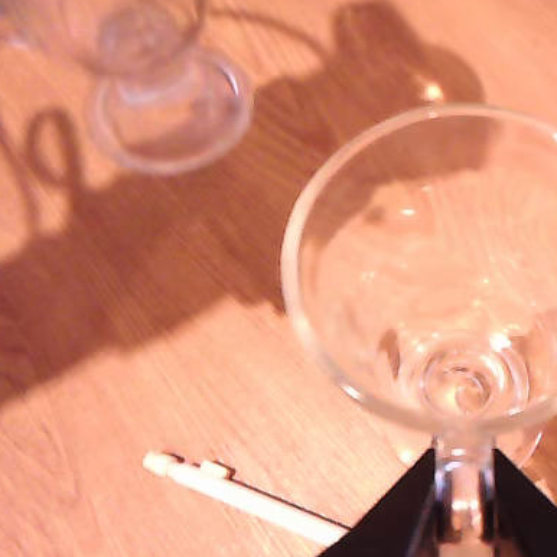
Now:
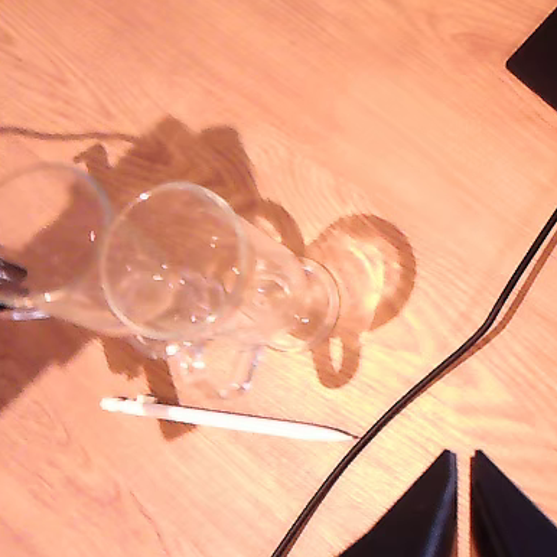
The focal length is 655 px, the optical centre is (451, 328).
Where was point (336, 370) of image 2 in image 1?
hidden
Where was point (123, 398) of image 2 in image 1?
[178, 459]
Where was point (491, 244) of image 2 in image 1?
out of view
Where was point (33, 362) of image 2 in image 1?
[58, 370]
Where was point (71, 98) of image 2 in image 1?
[214, 35]
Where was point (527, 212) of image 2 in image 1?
out of view
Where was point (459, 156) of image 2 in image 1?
out of view
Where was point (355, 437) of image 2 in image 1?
out of view
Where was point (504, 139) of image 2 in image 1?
out of view
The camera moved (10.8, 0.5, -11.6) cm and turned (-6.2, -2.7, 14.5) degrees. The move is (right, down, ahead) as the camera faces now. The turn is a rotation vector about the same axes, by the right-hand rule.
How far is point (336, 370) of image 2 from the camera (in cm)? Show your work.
In image 1: hidden, so can't triangulate
Depth by eye ≈ 36.1 cm
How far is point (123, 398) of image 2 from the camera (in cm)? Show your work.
In image 1: (178, 459)
Lens distortion: small
Corrected for the turn = (178, 459) rotated by (6.2, 2.7, -14.5) degrees = (249, 443)
Shift in x = 249 − 123 = 126 px
Pixels from centre = 249 − 451 = -202 px
Depth = (focal length × move right − pixels from centre × move ahead) ÷ shift = (655 × 10.8 − (-202) × (-11.6)) ÷ 126 = (7074 − 2343.2) ÷ 126 = 4730.8 ÷ 126 = 37.5 cm
